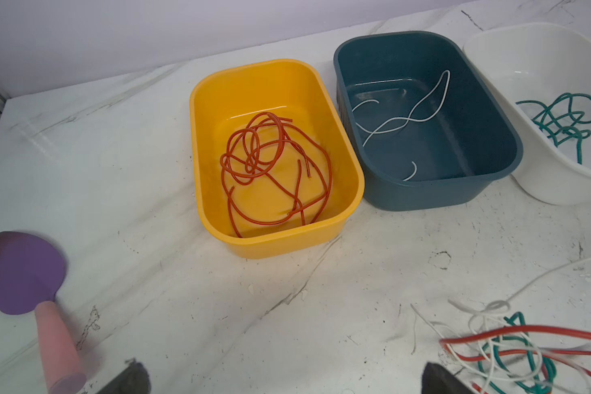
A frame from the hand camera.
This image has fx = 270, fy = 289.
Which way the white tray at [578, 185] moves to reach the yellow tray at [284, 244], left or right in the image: left.
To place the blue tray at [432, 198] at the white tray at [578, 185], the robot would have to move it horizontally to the right in the image.
